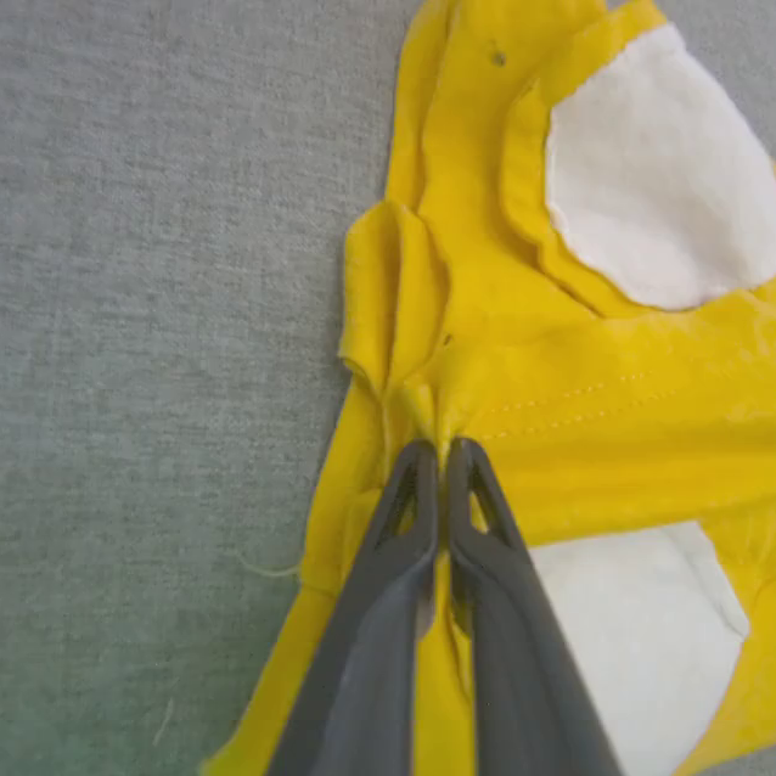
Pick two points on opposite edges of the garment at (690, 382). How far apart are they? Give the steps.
Actual size ≈ 15.8 cm
Endpoints: (690, 55), (690, 774)
Size in the image = 774 - 55 = 719 px
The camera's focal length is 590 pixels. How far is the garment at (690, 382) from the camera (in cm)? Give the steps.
Distance = focal length × actual size / size in the image = 590 × 15.8 / 719 = 13.0 cm
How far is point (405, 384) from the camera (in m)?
0.11
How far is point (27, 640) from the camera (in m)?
0.09
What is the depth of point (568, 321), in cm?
12.7
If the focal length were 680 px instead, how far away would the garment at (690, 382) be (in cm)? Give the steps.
Distance = focal length × actual size / size in the image = 680 × 15.8 / 719 = 14.9 cm
